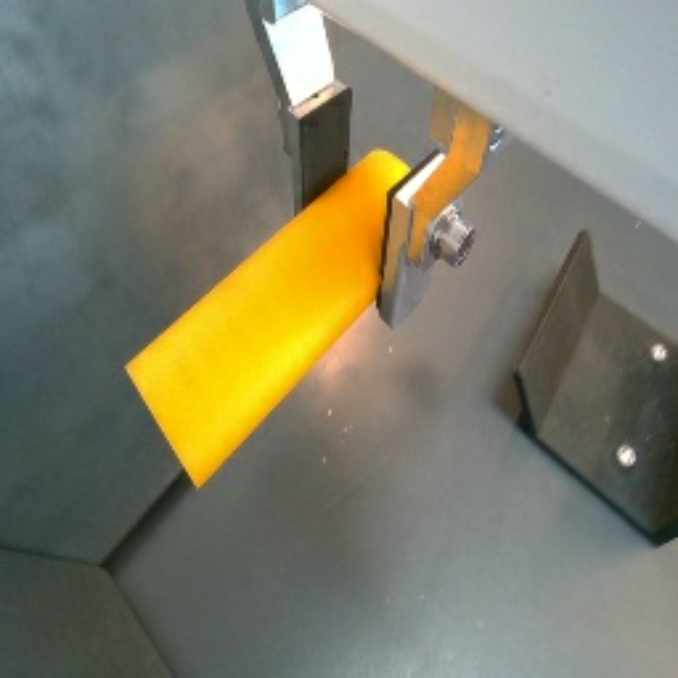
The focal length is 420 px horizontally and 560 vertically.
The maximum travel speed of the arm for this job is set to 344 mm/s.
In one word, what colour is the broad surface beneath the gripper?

Grey

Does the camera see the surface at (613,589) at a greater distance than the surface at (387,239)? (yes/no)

Yes.

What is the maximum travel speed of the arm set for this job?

The maximum travel speed of the arm is set to 344 mm/s.

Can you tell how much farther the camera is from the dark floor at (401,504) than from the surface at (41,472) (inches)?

2

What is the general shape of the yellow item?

The yellow item is roughly cylindrical, with an elongated, rounded body.

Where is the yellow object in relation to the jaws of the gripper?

The yellow object is between the two jaws of the gripper.

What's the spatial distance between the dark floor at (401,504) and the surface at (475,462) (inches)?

2

